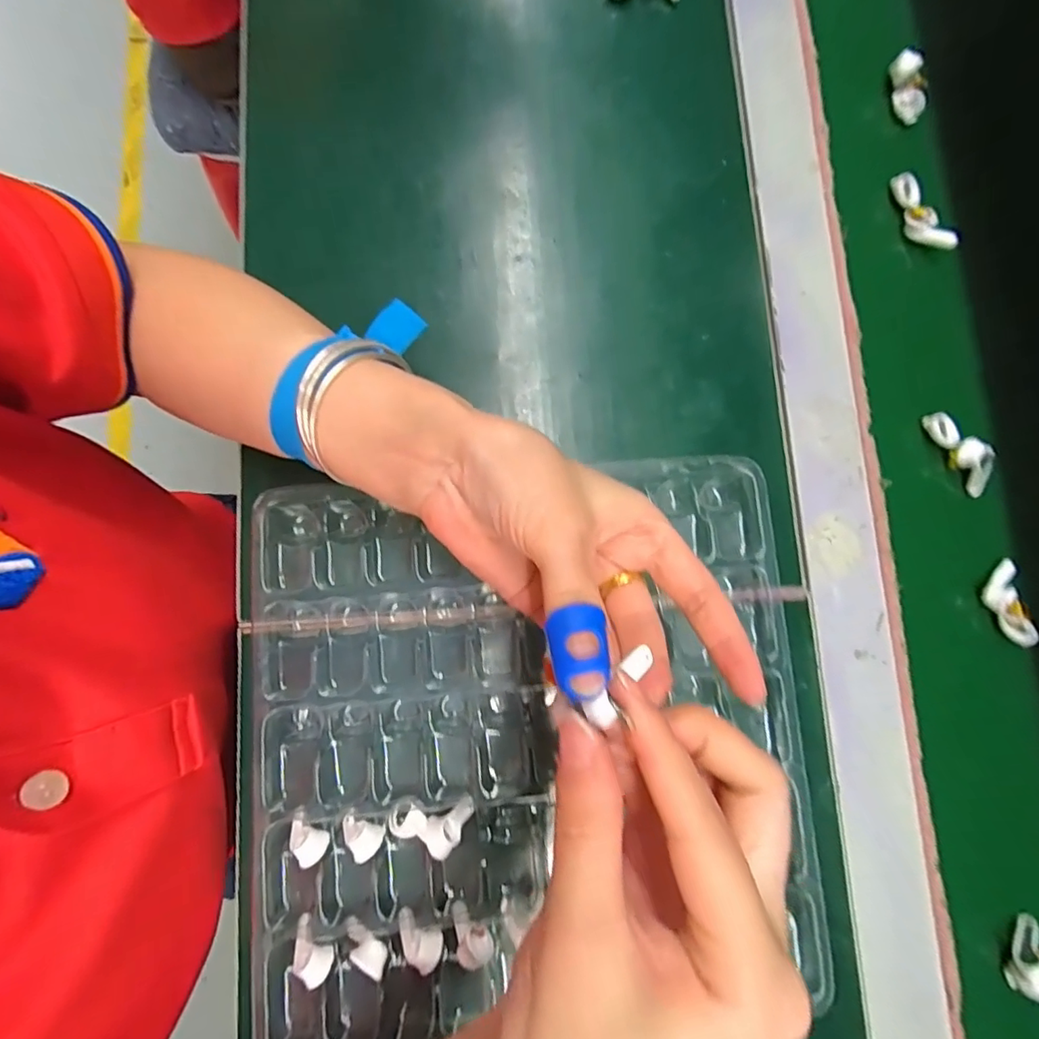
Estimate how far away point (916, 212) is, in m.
0.31
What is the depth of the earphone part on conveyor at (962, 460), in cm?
29.8
